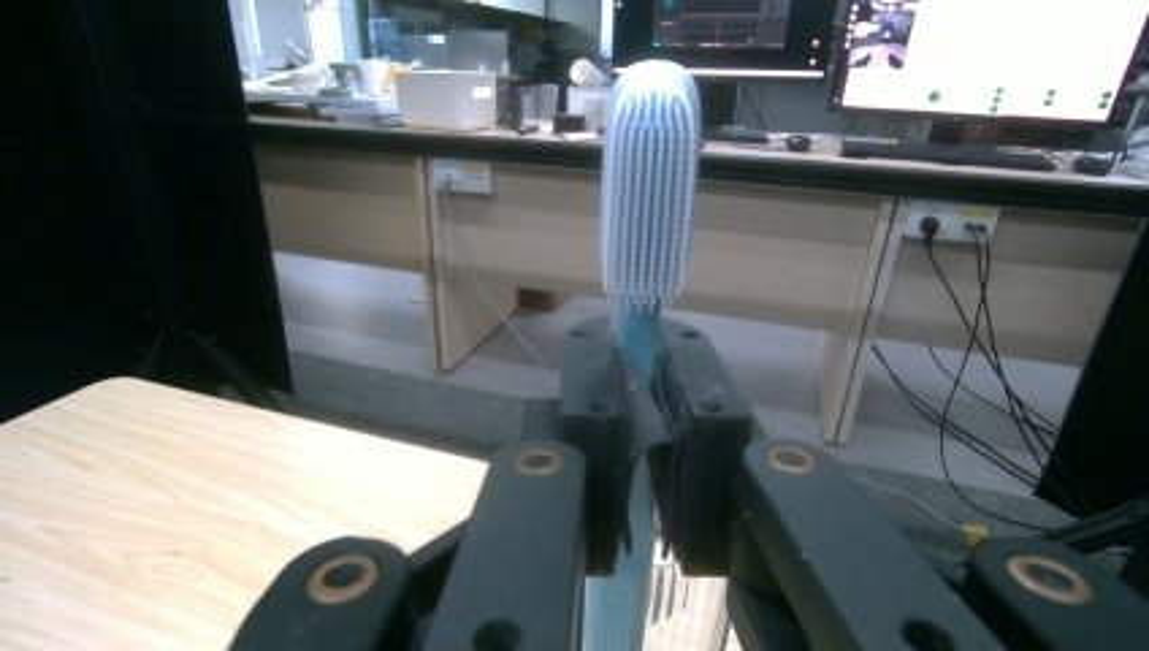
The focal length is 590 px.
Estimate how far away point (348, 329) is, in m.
2.098
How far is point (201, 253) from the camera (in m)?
1.285
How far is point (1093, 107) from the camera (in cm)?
132.4
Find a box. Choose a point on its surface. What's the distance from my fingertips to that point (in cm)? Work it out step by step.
Where the fingertips would meet: pixel (620, 359), depth ≈ 11.2 cm
Box: pixel (445, 99), depth ≈ 146.0 cm
Forward = object depth − fingertip depth = 146.0 − 11.2 = 134.8 cm
Right of the fingertips ≈ -32.6 cm
Down from the fingertips ≈ -56.8 cm
Distance = √(forward² + right² + down²) = √(134.8² + (-32.6)² + (-56.8)²) = 149.9 cm
